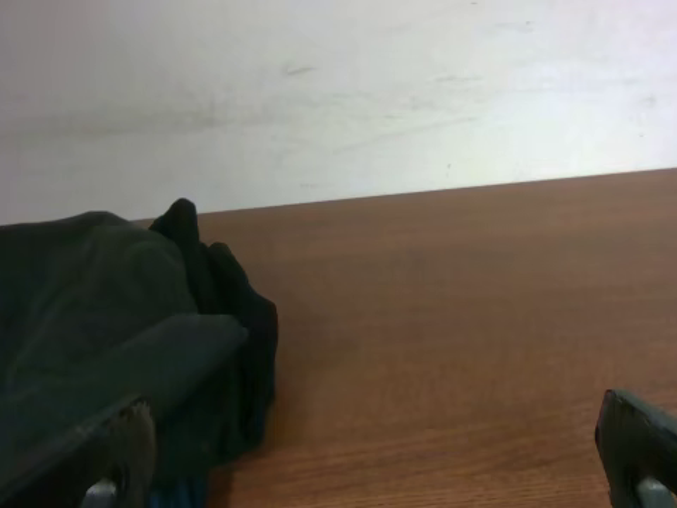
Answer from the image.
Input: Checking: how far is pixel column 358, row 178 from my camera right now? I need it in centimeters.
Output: 61.9 centimeters
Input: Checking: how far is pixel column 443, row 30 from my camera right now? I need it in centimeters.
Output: 52.9 centimeters
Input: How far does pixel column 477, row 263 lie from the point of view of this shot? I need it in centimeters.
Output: 45.5 centimeters
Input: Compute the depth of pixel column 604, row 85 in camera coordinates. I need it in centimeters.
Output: 55.6 centimeters
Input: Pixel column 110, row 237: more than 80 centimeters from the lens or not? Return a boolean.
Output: false
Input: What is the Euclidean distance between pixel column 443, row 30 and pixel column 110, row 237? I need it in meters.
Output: 0.422 meters
